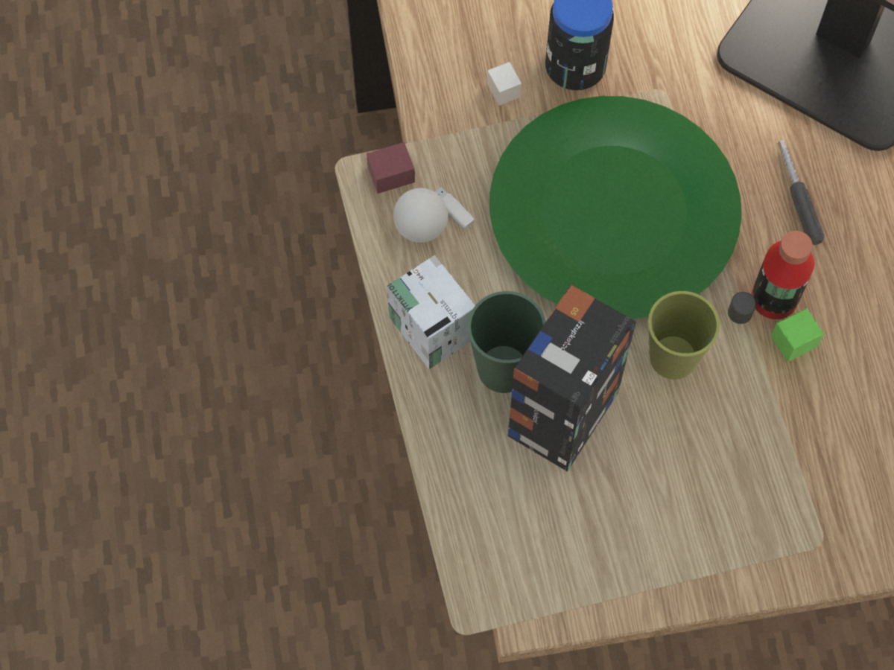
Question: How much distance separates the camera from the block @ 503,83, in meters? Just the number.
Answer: 1.86

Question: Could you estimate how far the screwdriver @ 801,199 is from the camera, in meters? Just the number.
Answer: 1.82

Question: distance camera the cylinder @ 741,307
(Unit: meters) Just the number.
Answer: 1.75

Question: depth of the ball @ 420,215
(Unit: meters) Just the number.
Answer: 1.76

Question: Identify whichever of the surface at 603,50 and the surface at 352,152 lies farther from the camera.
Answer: surface at 352,152

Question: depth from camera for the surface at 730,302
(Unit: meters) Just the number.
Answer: 1.79

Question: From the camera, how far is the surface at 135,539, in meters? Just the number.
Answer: 2.53

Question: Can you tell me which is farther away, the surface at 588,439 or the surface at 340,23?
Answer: surface at 340,23

